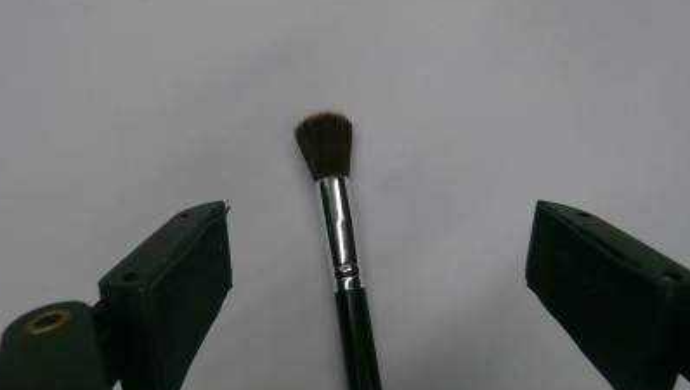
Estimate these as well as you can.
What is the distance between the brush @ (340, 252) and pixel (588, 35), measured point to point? The brush @ (340, 252) and pixel (588, 35) are 16.7 cm apart.
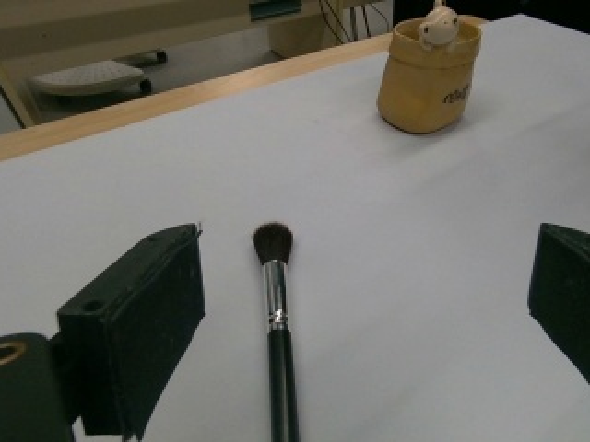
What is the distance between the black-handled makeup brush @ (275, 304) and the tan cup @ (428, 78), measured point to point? The black-handled makeup brush @ (275, 304) and the tan cup @ (428, 78) are 22.4 cm apart.
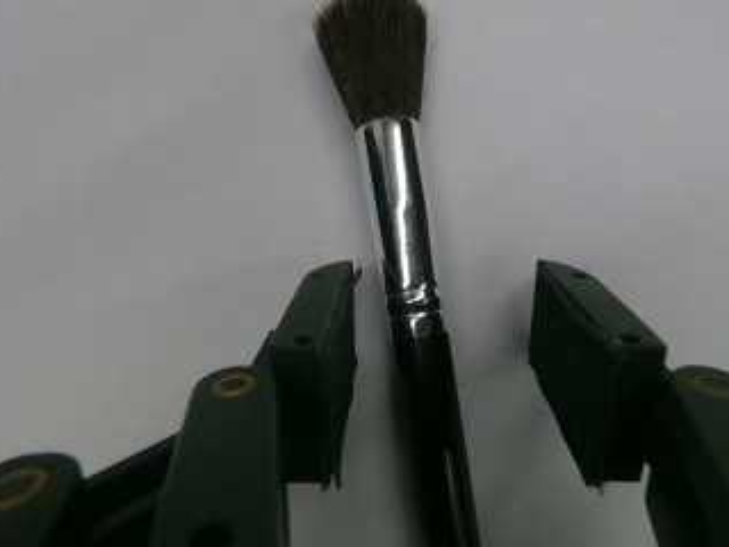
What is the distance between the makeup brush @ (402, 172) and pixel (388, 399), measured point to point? The makeup brush @ (402, 172) and pixel (388, 399) are 5.0 cm apart.
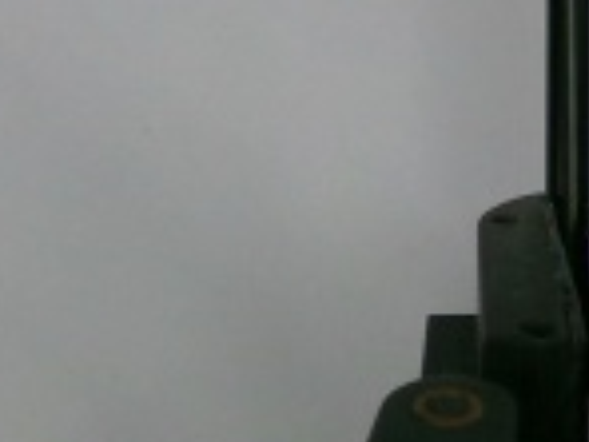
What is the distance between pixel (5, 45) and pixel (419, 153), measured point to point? Pixel (5, 45) and pixel (419, 153) are 7.7 cm apart.
